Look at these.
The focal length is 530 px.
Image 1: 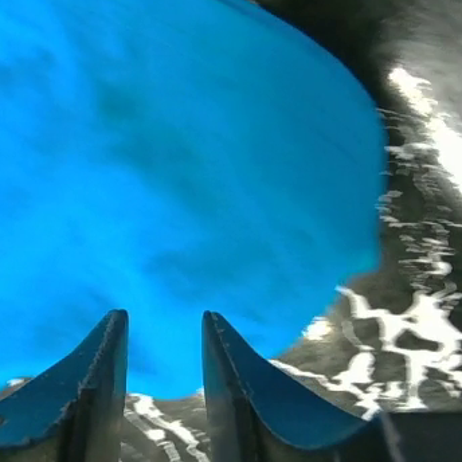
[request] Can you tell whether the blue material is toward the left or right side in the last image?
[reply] left
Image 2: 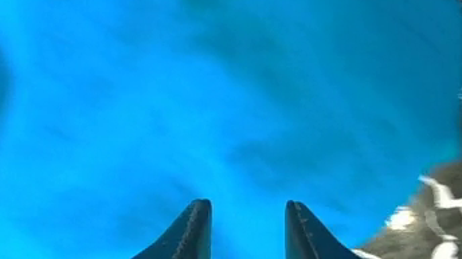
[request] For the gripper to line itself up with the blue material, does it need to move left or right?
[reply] left
